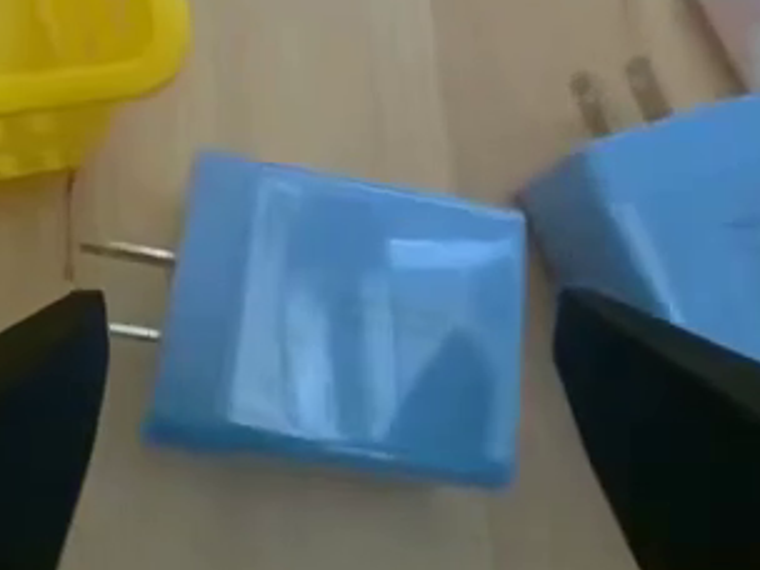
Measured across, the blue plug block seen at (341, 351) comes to 2.2 inches.
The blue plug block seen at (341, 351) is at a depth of 4.8 inches.
